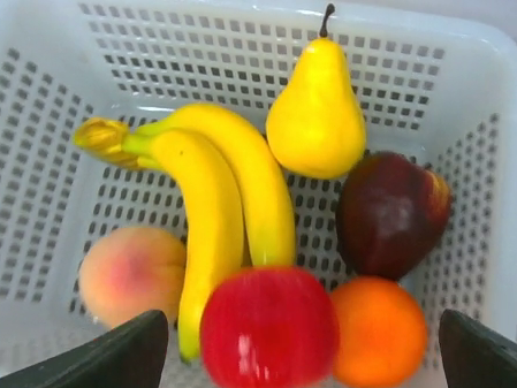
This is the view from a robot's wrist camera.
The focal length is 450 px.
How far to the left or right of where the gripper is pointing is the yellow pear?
0.005 m to the right
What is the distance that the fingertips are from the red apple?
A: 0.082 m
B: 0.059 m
A
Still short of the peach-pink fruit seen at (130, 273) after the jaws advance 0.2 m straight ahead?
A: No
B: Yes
A
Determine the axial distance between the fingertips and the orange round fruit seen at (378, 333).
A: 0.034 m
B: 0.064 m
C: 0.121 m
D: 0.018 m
B
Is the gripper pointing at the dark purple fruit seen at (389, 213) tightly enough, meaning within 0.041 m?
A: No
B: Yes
A
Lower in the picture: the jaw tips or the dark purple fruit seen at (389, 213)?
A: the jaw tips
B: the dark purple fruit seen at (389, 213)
A
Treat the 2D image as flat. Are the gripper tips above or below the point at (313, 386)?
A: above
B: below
A
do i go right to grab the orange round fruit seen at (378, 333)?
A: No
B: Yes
B
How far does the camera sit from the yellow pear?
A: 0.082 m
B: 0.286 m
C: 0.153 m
B
